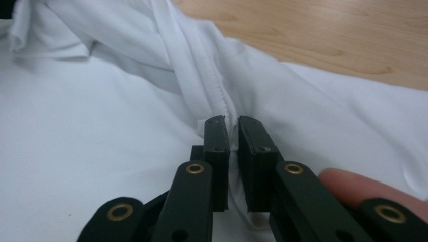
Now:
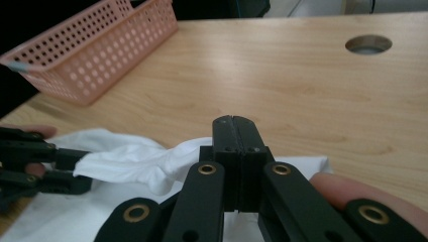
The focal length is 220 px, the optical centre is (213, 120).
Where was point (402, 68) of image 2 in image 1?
out of view
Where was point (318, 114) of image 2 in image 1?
[311, 22]
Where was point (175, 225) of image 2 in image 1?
on the gripper
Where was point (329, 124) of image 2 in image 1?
[324, 35]
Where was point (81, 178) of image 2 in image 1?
moved
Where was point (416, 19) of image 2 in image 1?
out of view
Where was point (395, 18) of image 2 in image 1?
out of view
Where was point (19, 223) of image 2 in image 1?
out of view
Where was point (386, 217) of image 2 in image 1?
on the gripper
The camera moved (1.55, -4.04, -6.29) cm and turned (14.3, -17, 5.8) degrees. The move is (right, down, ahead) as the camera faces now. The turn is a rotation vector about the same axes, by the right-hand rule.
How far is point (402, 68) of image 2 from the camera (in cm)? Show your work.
Match in image 1: out of view, so can't triangulate
Depth by eye ≈ 23.7 cm
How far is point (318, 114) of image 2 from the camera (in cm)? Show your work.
Match in image 1: (311, 22)
Lens distortion: small
With the camera's turn undone = (311, 22) rotated by (-14.3, 17, -5.8) degrees = (380, 57)
Shift in x = 380 - 318 = 62 px
Pixels from centre = 380 - 213 = 167 px
Depth = (focal length * move right - pixels from centre * move ahead) / shift = (220 * 1.55 - 167 * (-6.29)) / 62 = (341 - (-1050.43)) / 62 = 1391.43 / 62 = 22.4 cm
